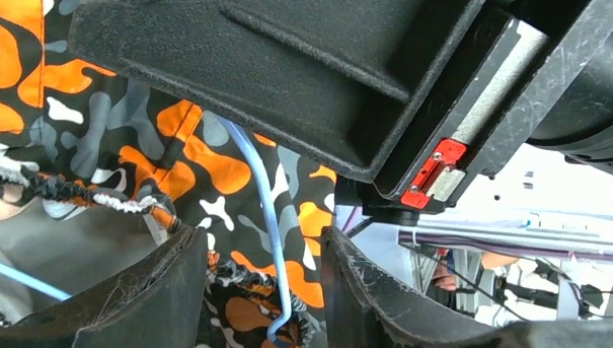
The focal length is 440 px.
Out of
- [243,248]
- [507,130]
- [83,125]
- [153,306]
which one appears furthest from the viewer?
[243,248]

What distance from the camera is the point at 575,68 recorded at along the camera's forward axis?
0.101 m

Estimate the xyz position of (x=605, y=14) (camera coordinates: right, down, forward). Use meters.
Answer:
(0.064, -0.034, 0.095)

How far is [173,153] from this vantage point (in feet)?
0.869

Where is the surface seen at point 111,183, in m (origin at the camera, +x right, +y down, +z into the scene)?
(-0.114, 0.005, 0.250)

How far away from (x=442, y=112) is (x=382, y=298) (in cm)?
4.7

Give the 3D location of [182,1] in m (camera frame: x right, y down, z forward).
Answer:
(-0.029, -0.040, 0.098)

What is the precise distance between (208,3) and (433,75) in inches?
2.20

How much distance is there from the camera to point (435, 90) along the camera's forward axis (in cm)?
10.7

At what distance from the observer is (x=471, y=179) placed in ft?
0.370

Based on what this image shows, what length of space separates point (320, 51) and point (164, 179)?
190 millimetres

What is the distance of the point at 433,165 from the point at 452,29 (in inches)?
1.30

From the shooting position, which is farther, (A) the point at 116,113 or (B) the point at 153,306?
(A) the point at 116,113

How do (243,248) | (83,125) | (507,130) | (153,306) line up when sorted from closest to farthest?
(153,306), (507,130), (83,125), (243,248)

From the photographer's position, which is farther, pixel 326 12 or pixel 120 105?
pixel 120 105

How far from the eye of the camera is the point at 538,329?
0.111 feet

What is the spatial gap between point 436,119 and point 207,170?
0.188 metres

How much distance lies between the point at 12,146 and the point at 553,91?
0.229m

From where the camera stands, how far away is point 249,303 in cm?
21.1

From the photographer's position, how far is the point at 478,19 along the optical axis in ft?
0.328

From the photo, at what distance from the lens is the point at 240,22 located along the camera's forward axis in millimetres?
102

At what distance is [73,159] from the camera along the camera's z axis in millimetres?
232

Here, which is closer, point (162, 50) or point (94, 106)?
point (162, 50)
